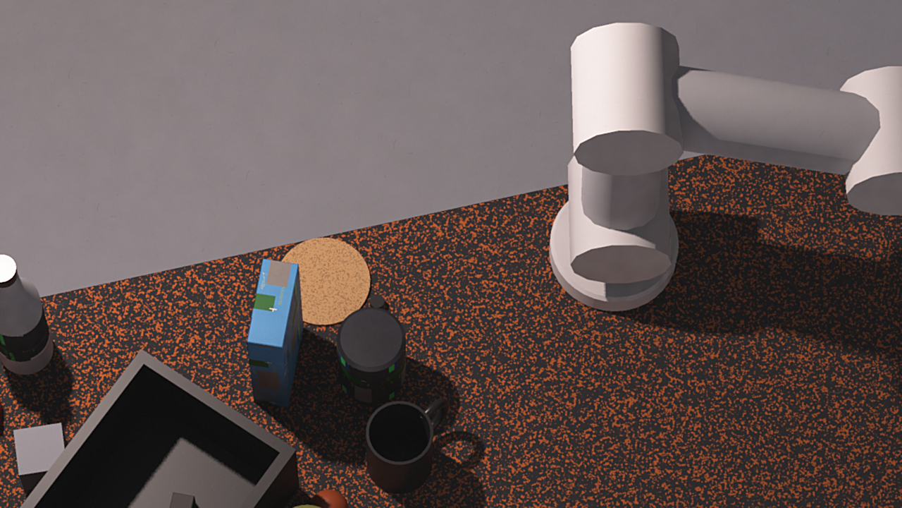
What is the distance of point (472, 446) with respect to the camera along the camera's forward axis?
3353mm

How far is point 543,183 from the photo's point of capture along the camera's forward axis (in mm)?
4457

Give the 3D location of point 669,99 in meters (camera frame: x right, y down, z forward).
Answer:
(0.216, -0.152, 3.042)

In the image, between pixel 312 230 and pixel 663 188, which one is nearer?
pixel 663 188

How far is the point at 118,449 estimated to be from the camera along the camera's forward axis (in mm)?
3342

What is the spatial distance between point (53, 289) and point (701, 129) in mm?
1560

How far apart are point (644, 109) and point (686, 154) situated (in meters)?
1.47

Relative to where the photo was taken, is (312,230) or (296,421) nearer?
(296,421)

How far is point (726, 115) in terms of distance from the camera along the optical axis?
10.039 feet

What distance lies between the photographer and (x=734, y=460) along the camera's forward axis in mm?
3351

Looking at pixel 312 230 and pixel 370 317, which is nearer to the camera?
pixel 370 317

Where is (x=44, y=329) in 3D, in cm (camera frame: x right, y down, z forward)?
(-43.7, 8.1, 331.0)

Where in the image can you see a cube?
(37, 451)

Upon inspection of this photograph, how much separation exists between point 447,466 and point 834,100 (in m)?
0.60

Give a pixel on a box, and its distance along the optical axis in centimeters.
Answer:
(275, 332), 320.5 centimeters

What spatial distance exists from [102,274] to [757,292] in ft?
4.18

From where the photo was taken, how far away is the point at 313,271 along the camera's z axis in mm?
3425

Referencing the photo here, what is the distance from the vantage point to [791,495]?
3.34 m

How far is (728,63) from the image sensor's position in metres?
4.54
